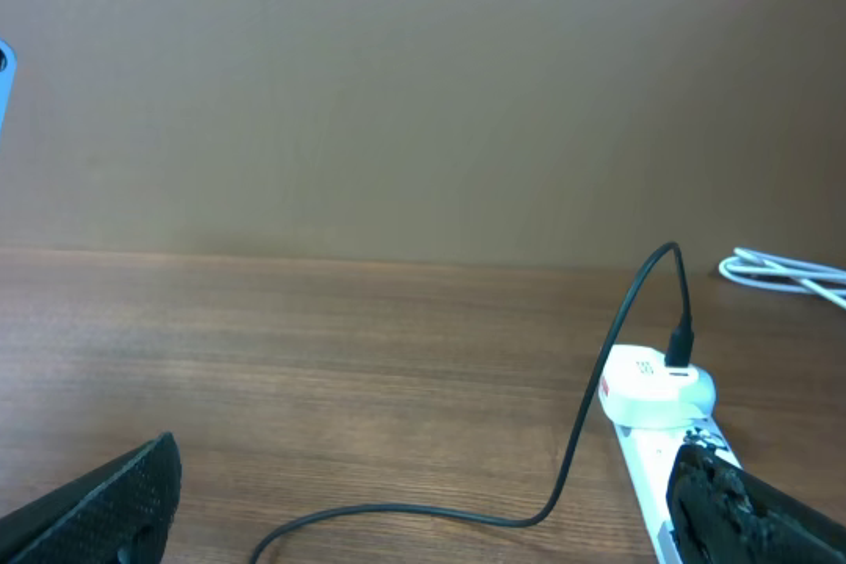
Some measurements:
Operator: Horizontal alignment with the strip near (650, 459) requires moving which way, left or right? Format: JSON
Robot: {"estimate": "right"}
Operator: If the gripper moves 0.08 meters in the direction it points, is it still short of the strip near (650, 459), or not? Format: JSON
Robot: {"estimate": true}
